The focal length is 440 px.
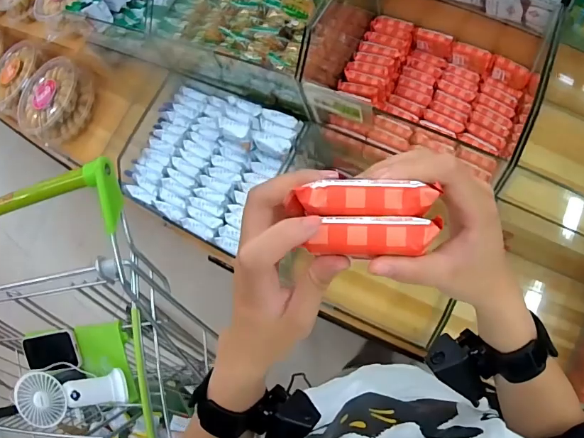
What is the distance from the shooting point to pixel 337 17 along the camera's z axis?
0.586 metres

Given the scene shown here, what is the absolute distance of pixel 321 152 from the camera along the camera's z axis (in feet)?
2.318

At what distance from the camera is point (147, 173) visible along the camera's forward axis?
751 mm

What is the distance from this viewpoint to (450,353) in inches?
11.89

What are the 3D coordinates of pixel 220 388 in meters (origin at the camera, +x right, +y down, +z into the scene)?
(-0.055, 0.123, 0.299)

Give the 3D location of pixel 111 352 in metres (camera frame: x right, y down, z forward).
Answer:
(-0.328, 0.236, 0.707)

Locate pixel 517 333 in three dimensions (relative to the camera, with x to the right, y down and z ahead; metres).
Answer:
(0.158, 0.085, 0.274)

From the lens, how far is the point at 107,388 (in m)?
0.639

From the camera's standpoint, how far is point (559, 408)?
0.966ft

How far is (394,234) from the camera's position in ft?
0.711

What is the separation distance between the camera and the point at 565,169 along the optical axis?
0.603 m

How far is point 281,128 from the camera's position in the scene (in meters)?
0.653

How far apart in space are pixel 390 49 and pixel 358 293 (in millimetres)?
454

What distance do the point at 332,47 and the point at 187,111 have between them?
11.67 inches
